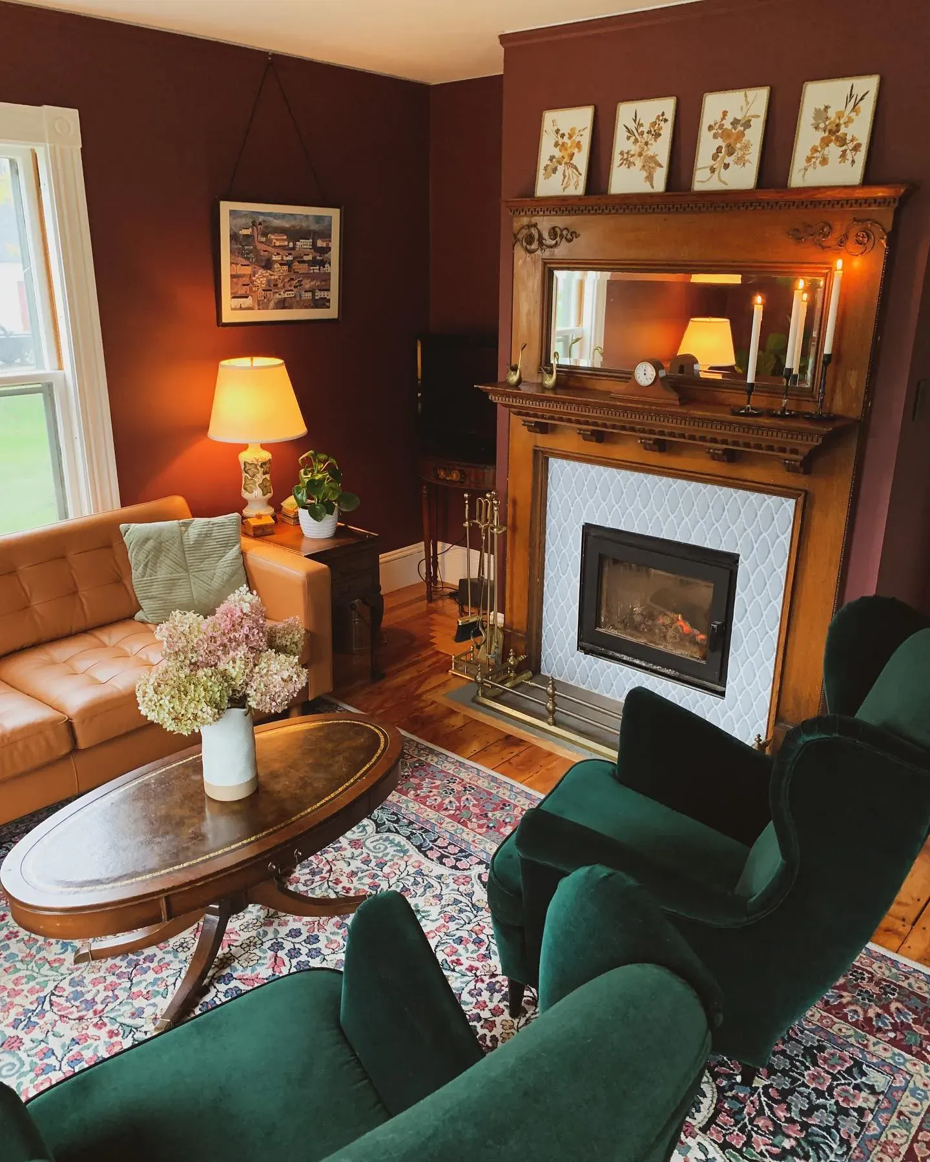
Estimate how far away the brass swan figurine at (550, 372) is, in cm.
371.1
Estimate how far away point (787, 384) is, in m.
3.037
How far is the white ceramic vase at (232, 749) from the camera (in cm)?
235.2
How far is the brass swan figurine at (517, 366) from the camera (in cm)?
380.7
